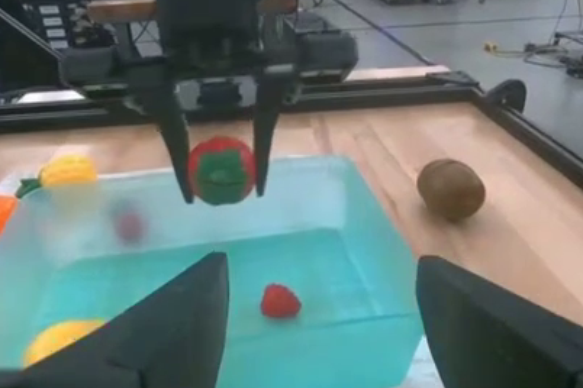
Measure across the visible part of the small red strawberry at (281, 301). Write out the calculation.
Actual span ≈ 2.4 cm
Edge pixels: (263, 301), (299, 301)
Apparent span = 299 - 263 = 36 px
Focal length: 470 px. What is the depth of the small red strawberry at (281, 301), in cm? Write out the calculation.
Depth = focal length * actual span / apparent span = 470 * 2.4 / 36 = 31.3 cm
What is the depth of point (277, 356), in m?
0.236
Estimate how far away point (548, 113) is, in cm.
290.2
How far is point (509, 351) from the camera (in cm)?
7.3
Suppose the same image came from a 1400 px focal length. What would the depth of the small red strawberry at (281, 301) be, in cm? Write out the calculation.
Depth = focal length * actual span / apparent span = 1400 * 2.4 / 36 = 93.3 cm
